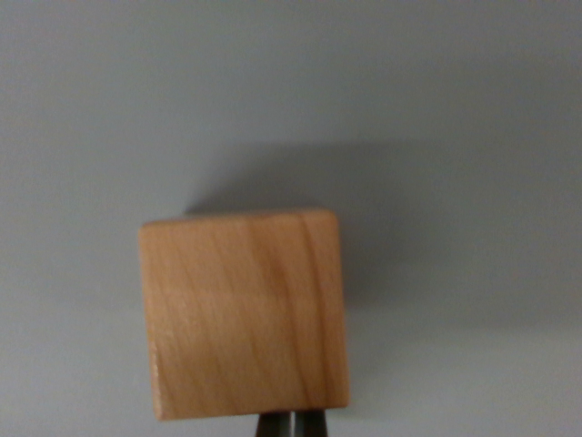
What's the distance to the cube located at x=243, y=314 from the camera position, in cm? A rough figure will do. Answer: I'd say 12 centimetres.
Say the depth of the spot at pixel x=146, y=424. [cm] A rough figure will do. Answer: 17 centimetres, roughly.
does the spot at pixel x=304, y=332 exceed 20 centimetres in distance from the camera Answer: No.
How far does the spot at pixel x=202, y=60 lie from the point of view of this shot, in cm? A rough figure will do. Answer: Roughly 16 centimetres.
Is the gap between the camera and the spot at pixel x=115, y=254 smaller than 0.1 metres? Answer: No.
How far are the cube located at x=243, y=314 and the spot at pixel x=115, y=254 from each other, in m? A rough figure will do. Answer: Estimated: 0.06 metres.
